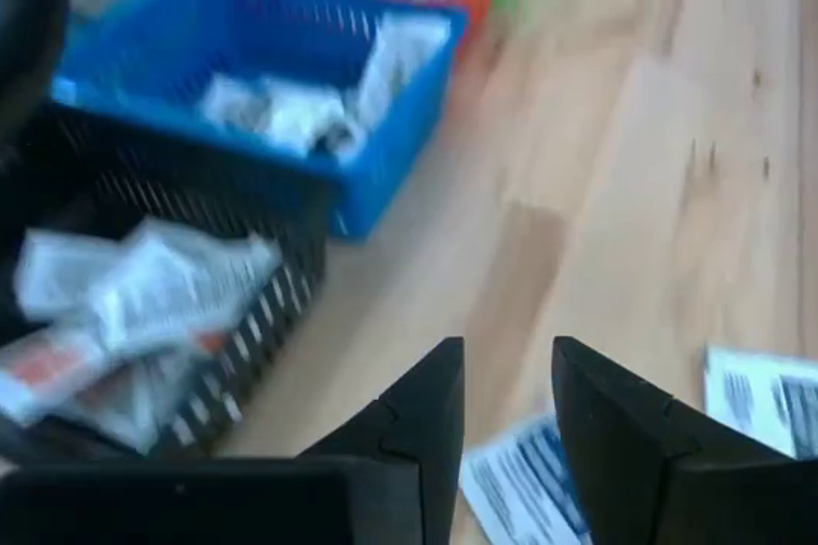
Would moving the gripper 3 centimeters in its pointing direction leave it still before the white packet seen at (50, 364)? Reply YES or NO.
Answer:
YES
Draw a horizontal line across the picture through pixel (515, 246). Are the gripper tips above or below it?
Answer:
Below
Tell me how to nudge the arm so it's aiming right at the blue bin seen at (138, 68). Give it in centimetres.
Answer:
Left: 16.9 centimeters, up: 7.0 centimeters
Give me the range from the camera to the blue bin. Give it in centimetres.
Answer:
About 23.4 centimeters
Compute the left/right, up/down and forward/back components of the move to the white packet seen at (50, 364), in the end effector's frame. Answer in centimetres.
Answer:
Left: 14.7 centimeters, down: 2.6 centimeters, forward: 4.3 centimeters
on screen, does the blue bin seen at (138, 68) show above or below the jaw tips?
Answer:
Above
